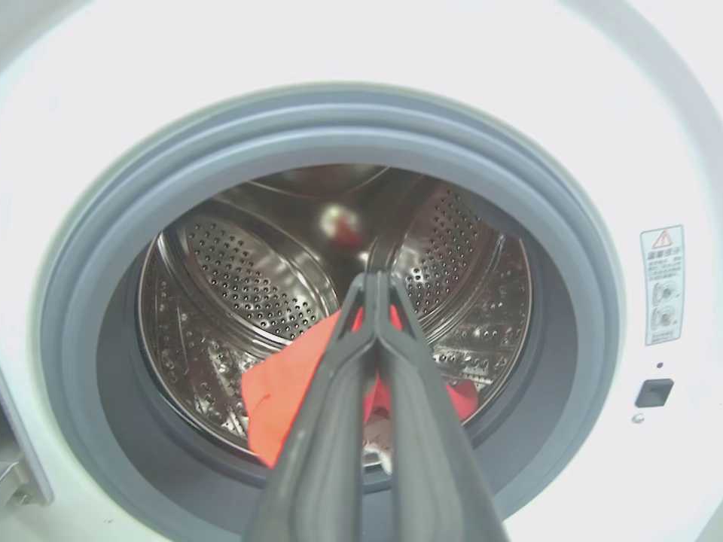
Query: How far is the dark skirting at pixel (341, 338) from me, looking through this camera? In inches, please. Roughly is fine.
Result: not visible
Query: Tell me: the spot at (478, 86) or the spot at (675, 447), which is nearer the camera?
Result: spot at (478, 86)
